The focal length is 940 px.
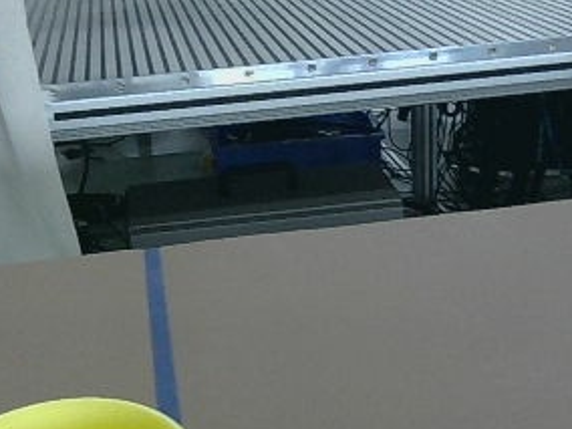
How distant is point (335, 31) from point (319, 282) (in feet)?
2.75

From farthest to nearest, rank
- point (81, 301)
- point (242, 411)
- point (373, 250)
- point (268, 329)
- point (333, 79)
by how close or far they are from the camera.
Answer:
point (333, 79) → point (373, 250) → point (81, 301) → point (268, 329) → point (242, 411)

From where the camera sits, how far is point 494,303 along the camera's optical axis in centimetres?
50.2

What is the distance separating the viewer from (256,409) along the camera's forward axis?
417 mm

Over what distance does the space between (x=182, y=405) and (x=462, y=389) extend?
127 millimetres

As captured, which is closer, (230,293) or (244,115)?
(230,293)

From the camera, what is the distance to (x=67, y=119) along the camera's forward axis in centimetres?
110.9

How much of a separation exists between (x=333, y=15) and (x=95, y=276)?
957 millimetres

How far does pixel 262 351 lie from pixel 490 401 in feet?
0.37

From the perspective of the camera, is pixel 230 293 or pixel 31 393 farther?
pixel 230 293

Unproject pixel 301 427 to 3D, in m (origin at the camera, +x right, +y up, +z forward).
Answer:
(0.006, -0.092, 0.404)

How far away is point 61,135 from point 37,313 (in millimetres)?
637

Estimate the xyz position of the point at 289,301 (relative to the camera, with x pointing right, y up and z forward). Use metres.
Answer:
(0.002, -0.047, 0.512)

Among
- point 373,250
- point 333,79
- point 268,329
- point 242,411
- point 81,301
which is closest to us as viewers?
point 242,411

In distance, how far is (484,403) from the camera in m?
0.41

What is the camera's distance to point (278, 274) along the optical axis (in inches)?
21.45

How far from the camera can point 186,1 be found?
1.61 meters

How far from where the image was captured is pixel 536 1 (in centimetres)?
143.5

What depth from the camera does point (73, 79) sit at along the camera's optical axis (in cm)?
113.3

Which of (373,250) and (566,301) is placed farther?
(373,250)

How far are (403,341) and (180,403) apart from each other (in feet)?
0.39

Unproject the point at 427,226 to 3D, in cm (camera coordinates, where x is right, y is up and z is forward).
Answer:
(9.1, -0.8, 60.1)

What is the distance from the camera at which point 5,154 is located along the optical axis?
1.04 metres
